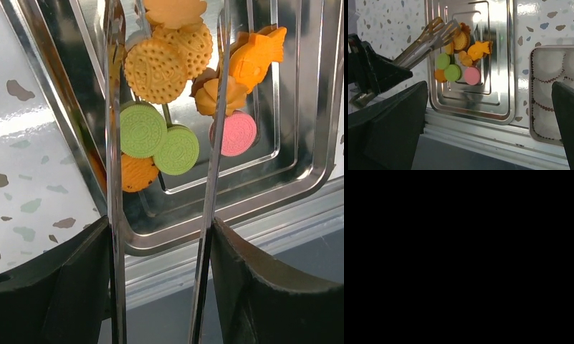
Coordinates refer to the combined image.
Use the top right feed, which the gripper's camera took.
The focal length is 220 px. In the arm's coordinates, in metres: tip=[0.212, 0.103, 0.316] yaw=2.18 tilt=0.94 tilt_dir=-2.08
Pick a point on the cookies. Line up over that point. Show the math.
Cookies: at (452, 73)
Spot straight below the gripper: (568, 61)
Offset right in the picture ≈ -0.283 m
Offset up in the picture ≈ -0.042 m
Picture right, in the arm's axes = (cos(yaw), sin(yaw)) = (cos(2.18), sin(2.18)) = (-0.572, 0.820)
Picture up, in the arm's axes = (-sin(yaw), cos(yaw)) = (-0.820, -0.572)
Move = offset right · picture right + offset up · picture up = -0.283 · (-0.572, 0.820) + (-0.042) · (-0.820, -0.572) = (0.196, -0.208) m
Target = tip + move = (0.212, 0.103) + (0.196, -0.208) = (0.408, -0.105) m
Distance to move = √(0.196² + (-0.208)²) = 0.286 m
Lined up to begin with (within 0.02 m)? 0.286 ≥ 0.02, so no
